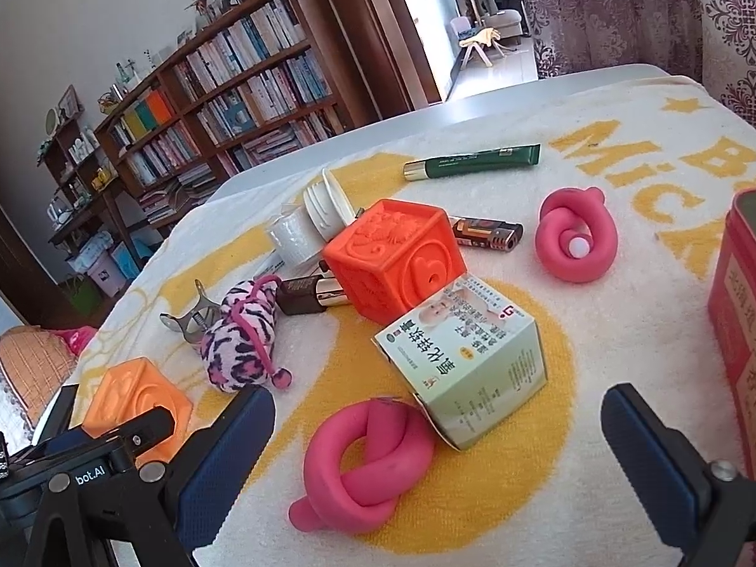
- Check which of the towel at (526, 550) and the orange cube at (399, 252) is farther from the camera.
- the orange cube
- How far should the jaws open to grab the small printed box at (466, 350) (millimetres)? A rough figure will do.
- around 50 millimeters
